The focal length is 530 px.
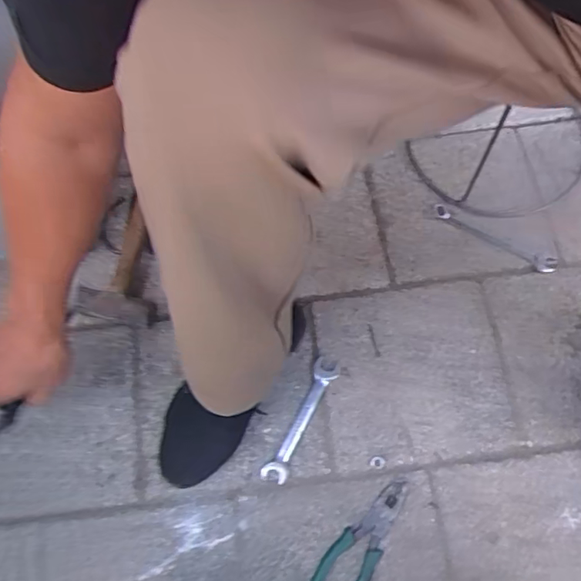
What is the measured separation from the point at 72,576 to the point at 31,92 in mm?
537

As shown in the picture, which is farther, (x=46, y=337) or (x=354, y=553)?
(x=354, y=553)

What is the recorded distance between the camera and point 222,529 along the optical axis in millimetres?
637

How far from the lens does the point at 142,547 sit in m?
0.628

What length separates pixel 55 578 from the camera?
60.3 cm

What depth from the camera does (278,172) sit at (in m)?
0.303

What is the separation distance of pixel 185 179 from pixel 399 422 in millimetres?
487

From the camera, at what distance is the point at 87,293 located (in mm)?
714

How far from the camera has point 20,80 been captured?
378 mm

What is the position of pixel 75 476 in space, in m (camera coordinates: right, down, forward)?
(-0.275, 0.238, 0.656)

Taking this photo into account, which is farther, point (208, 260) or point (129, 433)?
point (129, 433)

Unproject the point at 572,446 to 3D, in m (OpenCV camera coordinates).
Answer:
(0.366, 0.203, 0.675)

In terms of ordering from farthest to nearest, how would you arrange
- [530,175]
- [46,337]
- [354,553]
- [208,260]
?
[530,175]
[354,553]
[46,337]
[208,260]

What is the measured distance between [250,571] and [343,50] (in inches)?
22.78

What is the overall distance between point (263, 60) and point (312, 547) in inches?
22.10

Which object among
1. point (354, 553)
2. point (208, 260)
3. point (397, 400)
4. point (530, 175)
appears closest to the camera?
point (208, 260)

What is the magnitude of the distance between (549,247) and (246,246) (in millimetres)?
575

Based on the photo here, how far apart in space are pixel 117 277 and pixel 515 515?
60.7 centimetres

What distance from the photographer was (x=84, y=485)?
653 mm

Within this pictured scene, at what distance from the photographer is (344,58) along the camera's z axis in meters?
0.285

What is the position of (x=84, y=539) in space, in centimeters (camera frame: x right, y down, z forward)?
(-25.2, 30.4, 62.4)

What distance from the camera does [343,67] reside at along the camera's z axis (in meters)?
0.285

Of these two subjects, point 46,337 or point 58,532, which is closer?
point 46,337
